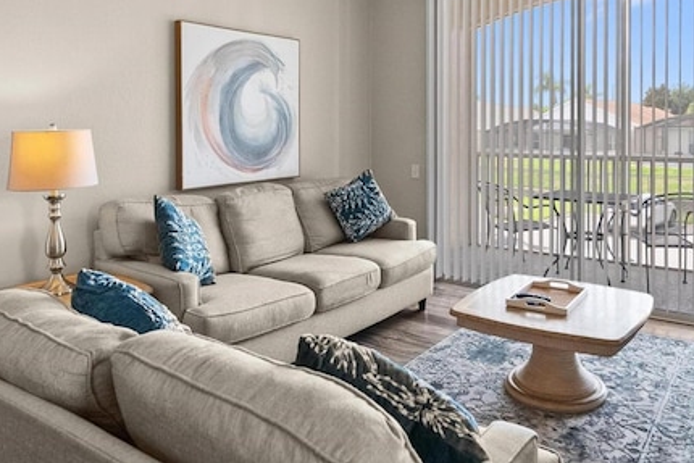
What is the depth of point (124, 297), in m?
1.631
